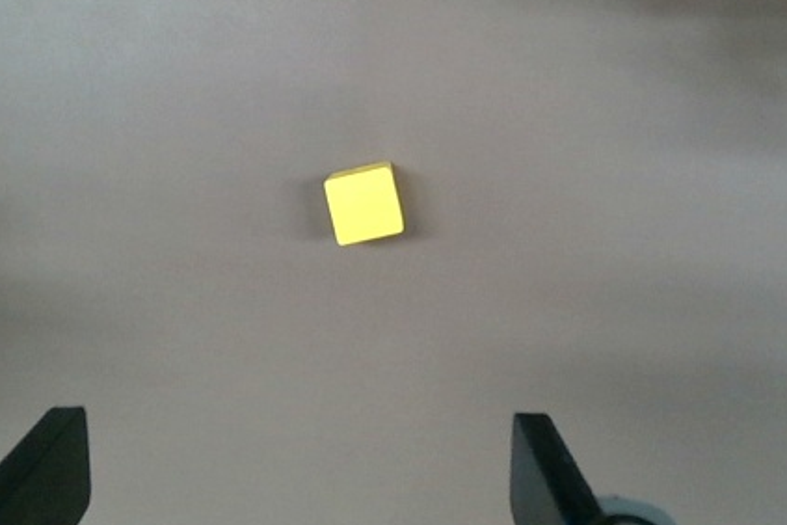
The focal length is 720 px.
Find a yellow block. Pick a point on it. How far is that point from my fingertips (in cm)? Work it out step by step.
Where the fingertips would meet: at (307, 430), depth ≈ 16.4 cm
Yellow block: at (363, 198), depth ≈ 52.4 cm
Ahead = object depth - fingertip depth = 52.4 - 16.4 = 36.0 cm
Right of the fingertips ≈ 1.7 cm
Down from the fingertips ≈ -3.8 cm
Straight-line distance = √(ahead² + right² + down²) = √(36.0² + 1.7² + (-3.8)²) = 36.2 cm
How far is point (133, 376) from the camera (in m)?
0.602
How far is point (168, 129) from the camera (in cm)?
58.0
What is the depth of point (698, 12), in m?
0.538
